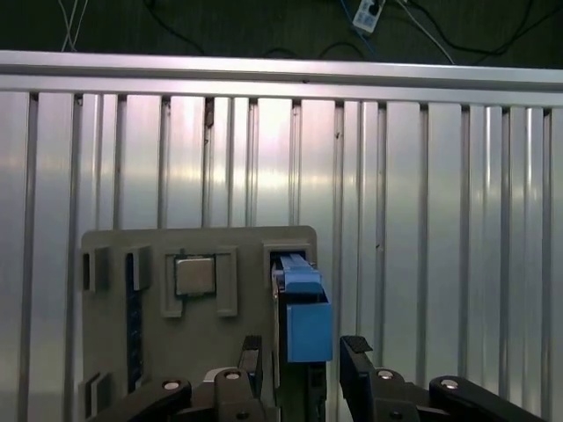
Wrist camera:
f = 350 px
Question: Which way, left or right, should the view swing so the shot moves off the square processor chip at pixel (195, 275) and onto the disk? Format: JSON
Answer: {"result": "right"}

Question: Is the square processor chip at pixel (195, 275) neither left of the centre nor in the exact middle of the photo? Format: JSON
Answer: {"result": "no"}

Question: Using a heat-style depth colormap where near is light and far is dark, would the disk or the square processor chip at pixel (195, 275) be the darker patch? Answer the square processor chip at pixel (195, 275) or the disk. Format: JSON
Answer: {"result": "the square processor chip"}

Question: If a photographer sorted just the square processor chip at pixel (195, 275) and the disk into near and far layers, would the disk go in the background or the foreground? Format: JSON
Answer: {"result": "the foreground"}

